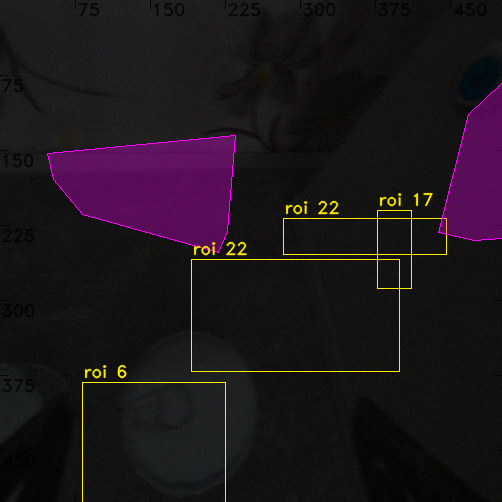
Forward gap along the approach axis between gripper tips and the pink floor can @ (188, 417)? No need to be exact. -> 36 mm
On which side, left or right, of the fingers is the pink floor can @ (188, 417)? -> left
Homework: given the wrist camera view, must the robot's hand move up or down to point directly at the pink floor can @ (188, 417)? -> down
